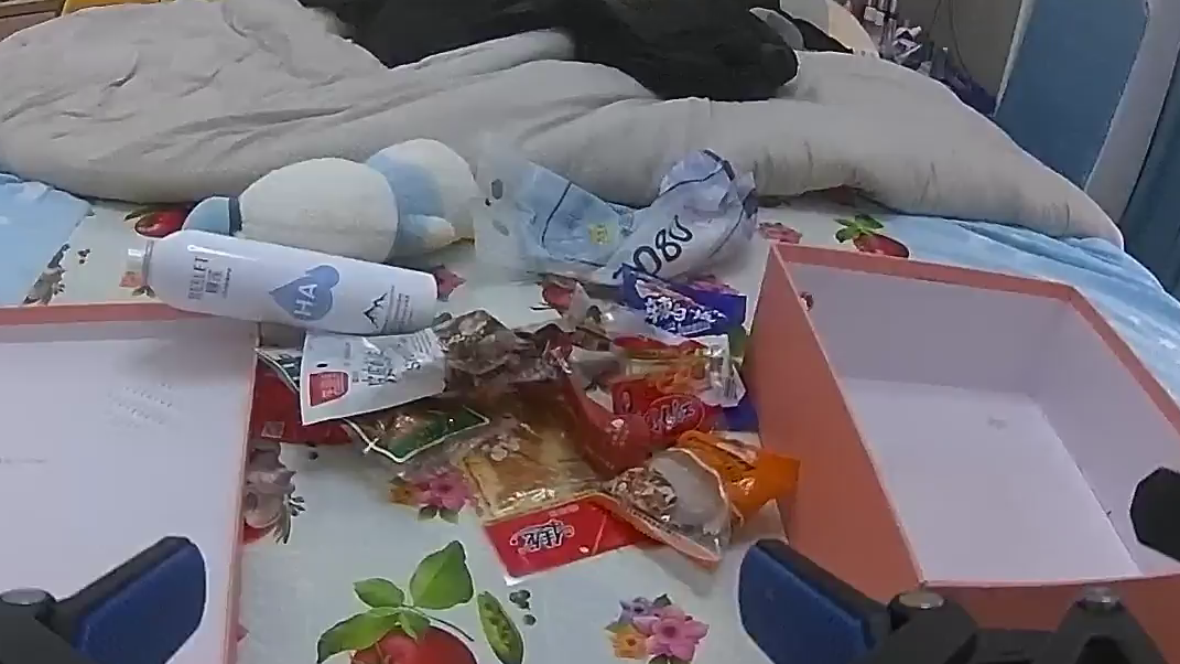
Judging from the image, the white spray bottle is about 231 millimetres long.
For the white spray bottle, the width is 55 millimetres.
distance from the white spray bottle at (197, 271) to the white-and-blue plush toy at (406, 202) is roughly 202 millimetres
